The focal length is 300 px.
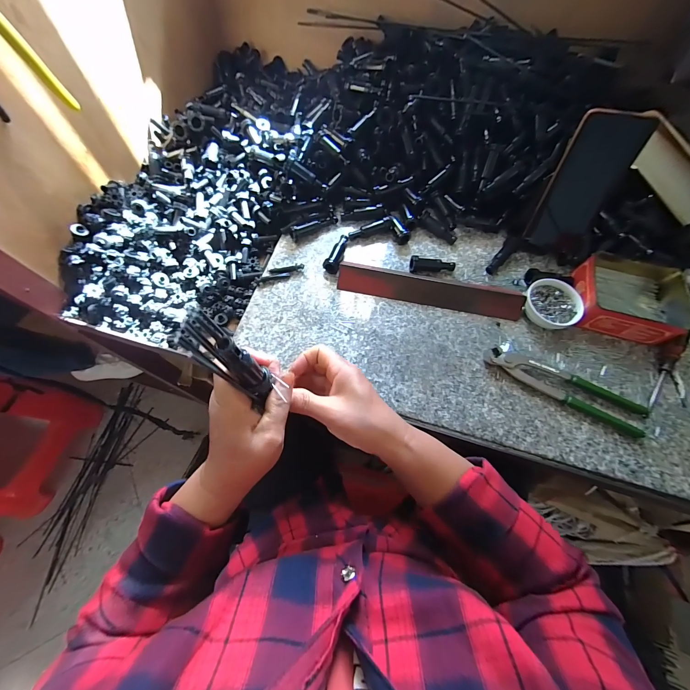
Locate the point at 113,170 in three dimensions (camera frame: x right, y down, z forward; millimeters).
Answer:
(-343, -259, 448)

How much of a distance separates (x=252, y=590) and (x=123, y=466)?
116.5cm

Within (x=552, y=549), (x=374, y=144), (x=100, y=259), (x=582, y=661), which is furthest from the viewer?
(x=374, y=144)

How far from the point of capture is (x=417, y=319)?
0.427 metres

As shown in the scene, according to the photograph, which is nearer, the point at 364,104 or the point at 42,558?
the point at 364,104

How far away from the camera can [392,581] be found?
241 mm

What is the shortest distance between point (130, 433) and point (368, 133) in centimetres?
126.6

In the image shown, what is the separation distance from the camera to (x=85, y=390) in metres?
1.064

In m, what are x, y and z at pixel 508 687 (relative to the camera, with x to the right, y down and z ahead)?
(0.095, 0.198, 0.174)

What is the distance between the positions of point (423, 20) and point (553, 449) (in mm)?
674

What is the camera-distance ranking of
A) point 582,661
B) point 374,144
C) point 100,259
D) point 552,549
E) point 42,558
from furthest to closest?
point 42,558 > point 374,144 > point 100,259 > point 552,549 > point 582,661

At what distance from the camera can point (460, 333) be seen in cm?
41.9

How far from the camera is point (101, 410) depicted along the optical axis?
1.131 metres

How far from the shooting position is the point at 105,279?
0.412 m

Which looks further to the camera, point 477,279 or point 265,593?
point 477,279

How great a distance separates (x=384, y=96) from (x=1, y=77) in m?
0.460

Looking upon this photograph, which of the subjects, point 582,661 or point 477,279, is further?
point 477,279

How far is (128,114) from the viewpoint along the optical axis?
0.452 metres

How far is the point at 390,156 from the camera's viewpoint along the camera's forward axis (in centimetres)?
49.4

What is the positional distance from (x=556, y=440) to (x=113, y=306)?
1.977 ft

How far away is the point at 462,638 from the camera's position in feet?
0.657

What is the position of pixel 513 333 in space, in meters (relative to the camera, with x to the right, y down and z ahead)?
(0.237, -0.016, 0.424)

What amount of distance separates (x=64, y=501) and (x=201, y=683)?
1278 mm
